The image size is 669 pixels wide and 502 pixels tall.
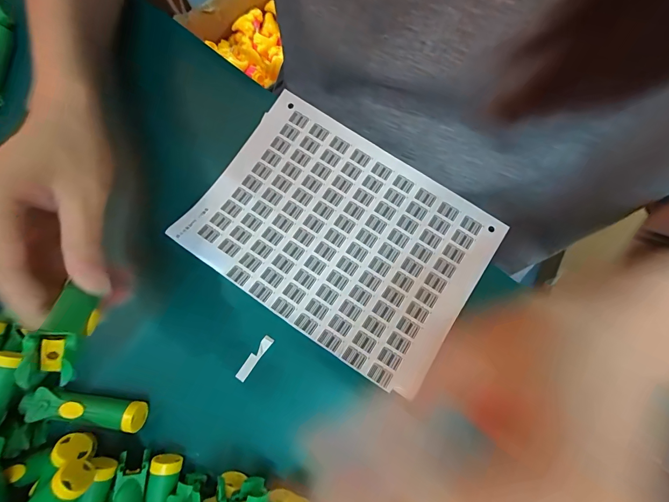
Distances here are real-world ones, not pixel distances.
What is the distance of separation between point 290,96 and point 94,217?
0.561 feet

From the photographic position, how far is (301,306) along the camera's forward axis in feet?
0.797

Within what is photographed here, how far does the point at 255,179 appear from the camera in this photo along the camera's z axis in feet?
0.895

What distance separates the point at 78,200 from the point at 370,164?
19.4 centimetres

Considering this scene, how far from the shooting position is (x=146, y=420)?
0.243 metres

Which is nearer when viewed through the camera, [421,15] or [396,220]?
[421,15]

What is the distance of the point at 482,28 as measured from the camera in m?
0.196

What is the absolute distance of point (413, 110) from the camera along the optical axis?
29.4cm

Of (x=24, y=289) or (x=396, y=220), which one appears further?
(x=396, y=220)

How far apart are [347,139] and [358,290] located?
0.399 ft

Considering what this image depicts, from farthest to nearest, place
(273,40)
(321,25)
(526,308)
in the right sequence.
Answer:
(273,40)
(321,25)
(526,308)

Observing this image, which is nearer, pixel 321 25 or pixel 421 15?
pixel 421 15

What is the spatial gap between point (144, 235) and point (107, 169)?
0.096 m

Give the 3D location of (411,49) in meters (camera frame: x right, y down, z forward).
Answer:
(0.052, -0.136, 0.231)

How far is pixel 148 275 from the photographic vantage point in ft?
0.940

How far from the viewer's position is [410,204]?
26.4cm

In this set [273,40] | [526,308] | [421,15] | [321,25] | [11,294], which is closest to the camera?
[526,308]

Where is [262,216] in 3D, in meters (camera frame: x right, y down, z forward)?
(-0.056, -0.027, 0.266)

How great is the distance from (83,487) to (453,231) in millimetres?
285

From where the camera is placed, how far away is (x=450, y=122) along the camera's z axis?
0.937 feet

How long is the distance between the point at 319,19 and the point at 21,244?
228 mm

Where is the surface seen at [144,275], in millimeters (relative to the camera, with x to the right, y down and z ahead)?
(-159, 20, 286)

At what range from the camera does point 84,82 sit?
0.709 feet
